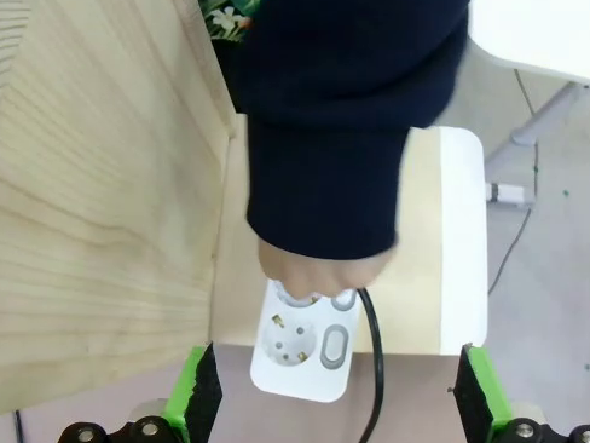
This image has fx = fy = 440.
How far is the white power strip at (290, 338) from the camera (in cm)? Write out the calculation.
Actual span ~ 6.7 cm
Edges: (257, 333), (351, 349)
Apparent span = sqrt((351 - 257)**2 + (349 - 333)**2) = 95 px
Depth = focal length * actual span / apparent span = 440 * 6.7 / 95 = 31.0 cm
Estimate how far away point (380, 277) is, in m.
0.351
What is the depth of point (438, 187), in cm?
36.5
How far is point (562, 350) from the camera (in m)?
1.266
